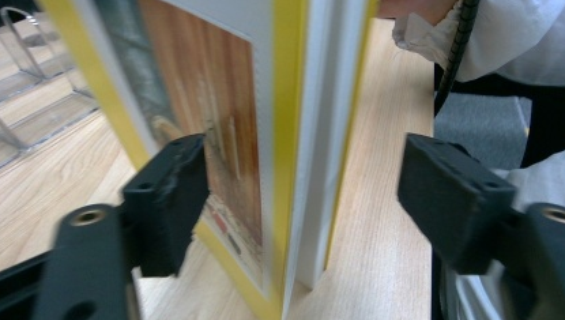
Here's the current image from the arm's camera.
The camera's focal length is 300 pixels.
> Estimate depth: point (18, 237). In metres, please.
0.197 m.
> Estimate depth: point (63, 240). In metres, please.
0.062 m.
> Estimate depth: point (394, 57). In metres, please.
0.379 m.
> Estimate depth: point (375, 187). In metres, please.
0.230 m.
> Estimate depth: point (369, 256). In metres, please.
0.190 m.
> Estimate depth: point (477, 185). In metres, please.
0.068 m.
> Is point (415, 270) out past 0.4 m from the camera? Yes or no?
No.
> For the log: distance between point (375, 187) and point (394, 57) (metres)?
0.225 m.
